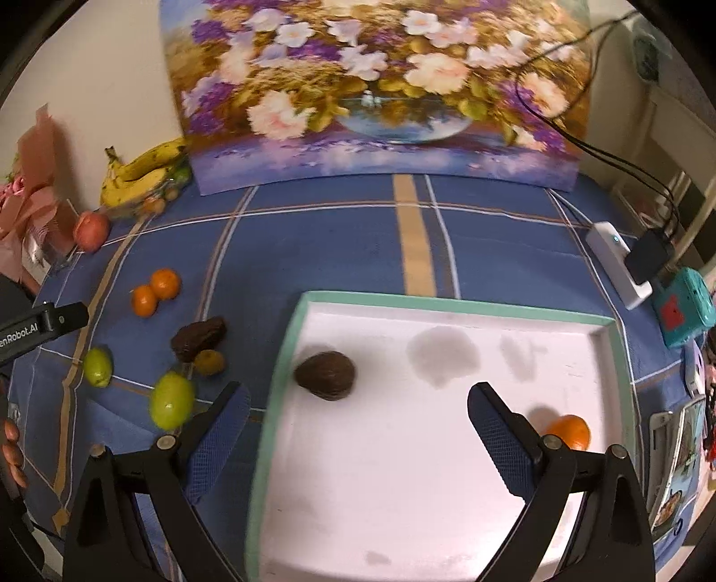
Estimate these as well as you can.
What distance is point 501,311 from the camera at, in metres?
0.197 metres
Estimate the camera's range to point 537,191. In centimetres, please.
31.2 centimetres
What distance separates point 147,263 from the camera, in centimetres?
28.6 centimetres
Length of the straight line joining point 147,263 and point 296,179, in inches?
9.3 inches
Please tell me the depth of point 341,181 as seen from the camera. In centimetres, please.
32.9 centimetres
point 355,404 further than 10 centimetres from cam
Yes
